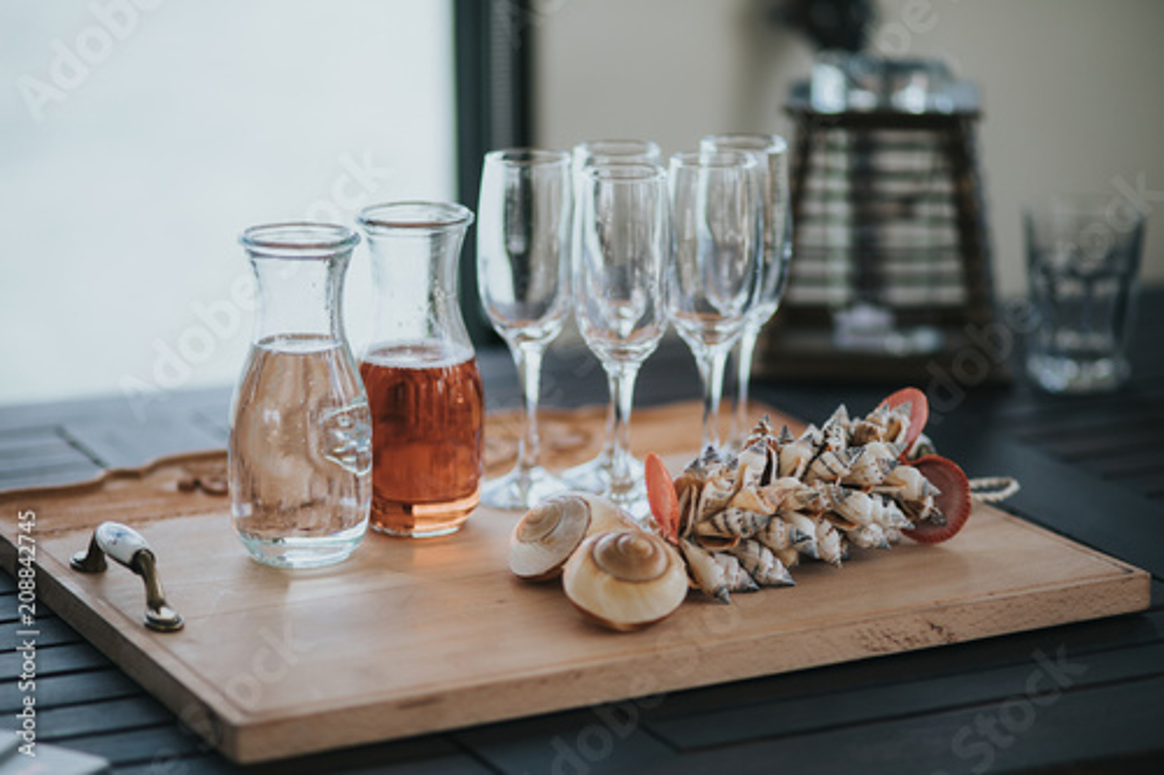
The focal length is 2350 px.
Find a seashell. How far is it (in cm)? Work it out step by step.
Pixel: (625, 580)
Opposite edges: (562, 578), (685, 580)
Size in the image = √((685 - 562)² + (580 - 578)²) = 123 px
True size ≈ 6.1 cm
Depth = focal length · true size / size in the image = 2350 · 6.1 / 123 = 116.5 cm
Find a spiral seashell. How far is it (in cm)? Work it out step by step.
Pixel: (559, 531)
Opposite edges: (510, 562), (613, 503)
Size in the image = √((613 - 510)² + (562 - 503)²) = 119 px
True size ≈ 6.1 cm
Depth = focal length · true size / size in the image = 2350 · 6.1 / 119 = 120.5 cm
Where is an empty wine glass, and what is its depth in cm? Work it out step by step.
Pixel: (524, 289)
Opposite edges: (524, 150), (524, 508)
Size in the image = 508 - 150 = 358 px
True size ≈ 20.1 cm
Depth = focal length · true size / size in the image = 2350 · 20.1 / 358 = 131.9 cm
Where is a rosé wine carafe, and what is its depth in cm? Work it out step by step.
Pixel: (422, 373)
Opposite edges: (413, 203), (429, 534)
Size in the image = √((429 - 413)² + (534 - 203)²) = 331 px
True size ≈ 18.0 cm
Depth = focal length · true size / size in the image = 2350 · 18.0 / 331 = 127.8 cm
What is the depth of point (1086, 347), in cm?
174.7
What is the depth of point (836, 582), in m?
1.229
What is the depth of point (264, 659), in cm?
112.5
